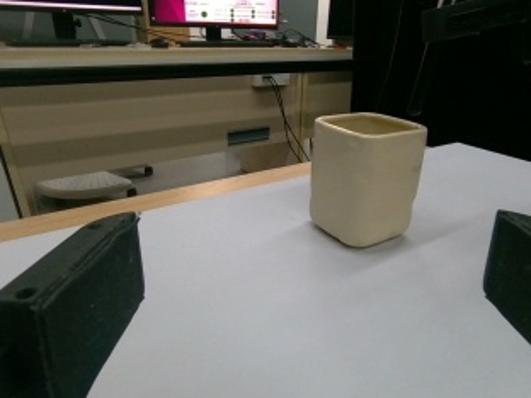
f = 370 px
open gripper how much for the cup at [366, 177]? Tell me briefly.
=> From the image, the width of the cup at [366, 177] is estimated at 3.7in.
